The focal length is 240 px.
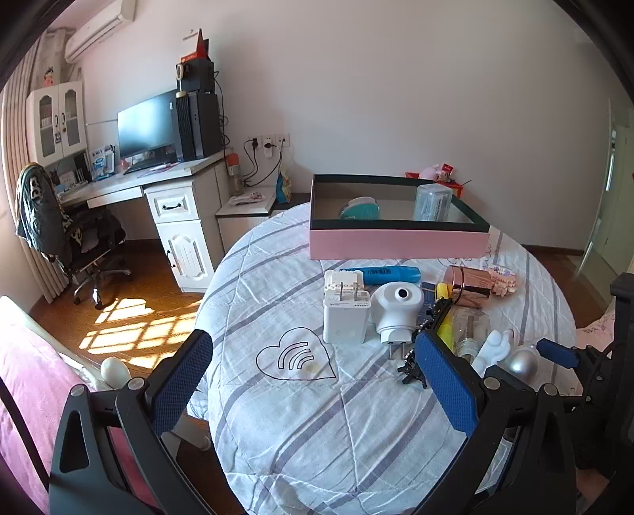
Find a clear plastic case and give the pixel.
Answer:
(432, 202)

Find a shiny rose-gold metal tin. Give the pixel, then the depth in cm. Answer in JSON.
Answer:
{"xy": [470, 282], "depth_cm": 23.2}

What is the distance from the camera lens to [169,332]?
3.569 ft

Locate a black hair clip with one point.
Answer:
[414, 367]

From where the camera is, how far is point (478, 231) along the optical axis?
1.015 ft

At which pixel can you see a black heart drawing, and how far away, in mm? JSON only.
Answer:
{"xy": [295, 355], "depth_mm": 207}

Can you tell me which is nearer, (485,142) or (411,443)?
(411,443)

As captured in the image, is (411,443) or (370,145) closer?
(411,443)

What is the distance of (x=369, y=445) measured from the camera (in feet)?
0.441

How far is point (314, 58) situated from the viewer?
1063 millimetres

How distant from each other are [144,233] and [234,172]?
1142mm

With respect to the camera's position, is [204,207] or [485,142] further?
[485,142]

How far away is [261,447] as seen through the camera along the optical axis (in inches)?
5.58

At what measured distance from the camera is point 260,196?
1288mm

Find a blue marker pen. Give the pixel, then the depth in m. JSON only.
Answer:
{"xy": [386, 274], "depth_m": 0.285}

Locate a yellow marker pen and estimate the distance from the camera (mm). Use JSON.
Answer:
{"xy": [446, 327], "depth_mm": 200}

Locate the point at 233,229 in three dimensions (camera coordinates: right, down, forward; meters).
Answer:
(-0.426, -0.173, 1.268)

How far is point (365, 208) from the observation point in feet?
1.191

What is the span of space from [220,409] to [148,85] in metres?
1.970

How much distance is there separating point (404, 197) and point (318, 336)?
417mm

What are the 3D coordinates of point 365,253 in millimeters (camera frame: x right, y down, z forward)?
(75, -10, 333)

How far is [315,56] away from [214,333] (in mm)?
1522

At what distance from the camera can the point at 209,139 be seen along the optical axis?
1.132 meters
